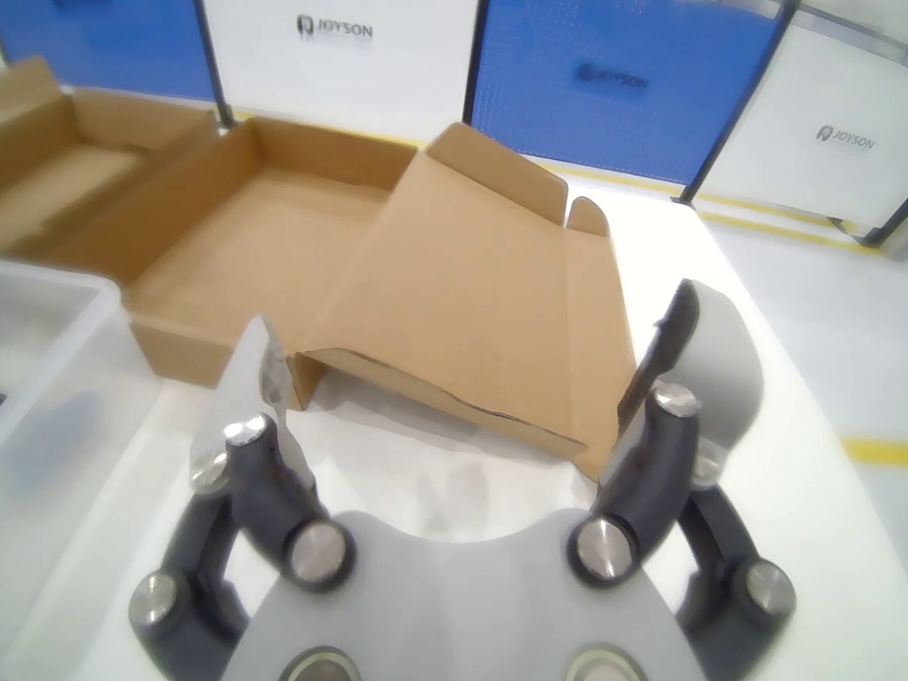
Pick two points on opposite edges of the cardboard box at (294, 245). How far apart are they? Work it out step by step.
Physical size: about 48.7 cm
Endpoints: (115, 203), (627, 324)
Size in pixels = sqrt((627 - 115)^2 + (324 - 203)^2) = 526 px
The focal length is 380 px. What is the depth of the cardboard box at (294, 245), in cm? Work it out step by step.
Depth = focal length * physical size / size in pixels = 380 * 48.7 / 526 = 35.2 cm
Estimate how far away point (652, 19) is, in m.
1.874
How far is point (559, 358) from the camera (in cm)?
33.1
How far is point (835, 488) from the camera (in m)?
0.293
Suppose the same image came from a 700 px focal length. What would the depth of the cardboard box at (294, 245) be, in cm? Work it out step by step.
Depth = focal length * physical size / size in pixels = 700 * 48.7 / 526 = 64.8 cm
